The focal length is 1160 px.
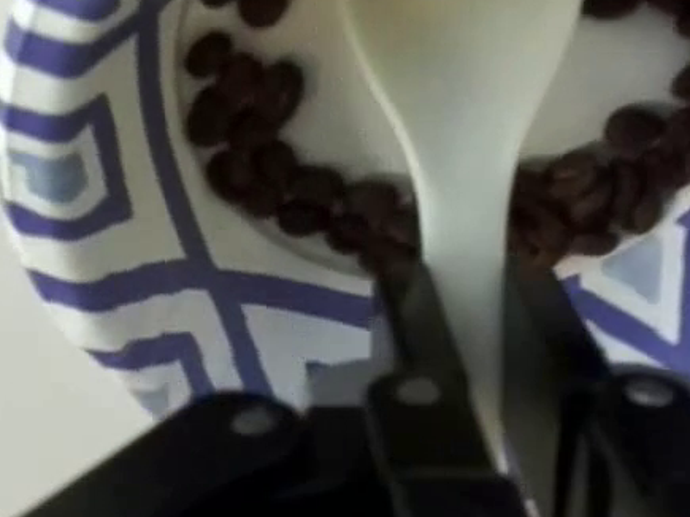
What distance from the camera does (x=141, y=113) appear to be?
0.597ft

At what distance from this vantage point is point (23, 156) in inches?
6.50

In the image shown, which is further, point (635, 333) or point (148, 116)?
point (635, 333)

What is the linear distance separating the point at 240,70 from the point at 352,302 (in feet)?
0.168

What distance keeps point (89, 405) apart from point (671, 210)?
0.130m

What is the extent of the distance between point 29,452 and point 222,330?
87 mm

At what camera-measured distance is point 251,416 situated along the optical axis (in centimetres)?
12.0

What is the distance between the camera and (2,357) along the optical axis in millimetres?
246

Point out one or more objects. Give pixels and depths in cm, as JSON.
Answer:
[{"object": "spoon", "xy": [471, 45], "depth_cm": 17.5}]

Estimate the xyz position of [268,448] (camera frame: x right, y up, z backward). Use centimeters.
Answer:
(-0.8, -1.9, -11.6)

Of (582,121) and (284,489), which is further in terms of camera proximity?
(582,121)

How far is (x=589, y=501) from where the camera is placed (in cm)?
13.4

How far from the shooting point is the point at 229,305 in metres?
0.205

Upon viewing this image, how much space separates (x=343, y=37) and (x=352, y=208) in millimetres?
35

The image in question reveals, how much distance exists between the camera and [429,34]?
0.576 feet

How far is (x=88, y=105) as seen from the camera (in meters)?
0.167

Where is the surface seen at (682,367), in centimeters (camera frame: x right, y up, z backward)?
(6.1, -2.0, -21.9)

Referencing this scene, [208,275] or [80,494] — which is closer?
[80,494]
